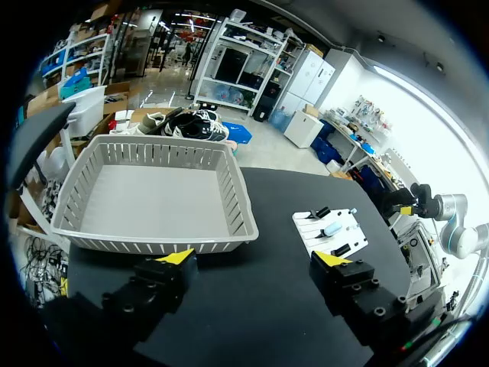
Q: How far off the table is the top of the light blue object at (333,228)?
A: approximately 6.2 centimeters
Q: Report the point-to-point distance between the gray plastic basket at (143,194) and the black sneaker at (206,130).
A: approximately 40.6 centimeters
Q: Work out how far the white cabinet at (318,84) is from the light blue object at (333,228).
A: approximately 359.7 centimeters
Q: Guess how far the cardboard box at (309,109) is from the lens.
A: approximately 258.7 centimeters
